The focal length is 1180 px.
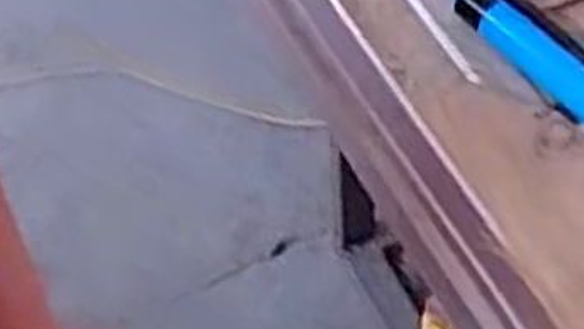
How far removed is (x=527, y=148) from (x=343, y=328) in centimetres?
122.0

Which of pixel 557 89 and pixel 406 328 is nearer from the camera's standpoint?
pixel 557 89

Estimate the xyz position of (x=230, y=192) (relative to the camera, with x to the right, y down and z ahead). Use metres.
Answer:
(-0.088, 0.040, 1.702)

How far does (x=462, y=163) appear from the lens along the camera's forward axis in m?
0.310

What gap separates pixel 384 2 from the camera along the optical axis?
1.152 ft

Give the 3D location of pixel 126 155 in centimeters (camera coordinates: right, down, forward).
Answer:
(-24.2, -1.4, 176.1)

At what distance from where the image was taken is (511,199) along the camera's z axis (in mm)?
294

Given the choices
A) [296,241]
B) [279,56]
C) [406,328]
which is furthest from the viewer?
[279,56]

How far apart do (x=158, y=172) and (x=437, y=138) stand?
4.722 feet

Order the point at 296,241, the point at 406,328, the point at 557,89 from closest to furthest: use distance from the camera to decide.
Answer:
the point at 557,89 < the point at 406,328 < the point at 296,241

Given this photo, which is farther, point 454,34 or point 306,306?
point 306,306

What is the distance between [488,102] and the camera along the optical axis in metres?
0.315

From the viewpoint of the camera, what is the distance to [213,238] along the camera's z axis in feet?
5.457

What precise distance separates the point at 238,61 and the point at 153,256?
417 millimetres

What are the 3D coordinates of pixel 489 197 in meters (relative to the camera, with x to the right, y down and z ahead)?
(0.050, 0.009, 0.299)

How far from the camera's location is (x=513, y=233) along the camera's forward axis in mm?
293

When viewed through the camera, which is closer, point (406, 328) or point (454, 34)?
point (454, 34)

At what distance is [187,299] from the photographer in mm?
1639

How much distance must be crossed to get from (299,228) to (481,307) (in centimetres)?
128.4

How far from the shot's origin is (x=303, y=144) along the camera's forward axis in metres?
1.680

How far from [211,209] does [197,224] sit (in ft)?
0.094

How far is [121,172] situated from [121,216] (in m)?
0.066

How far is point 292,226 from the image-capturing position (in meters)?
1.642
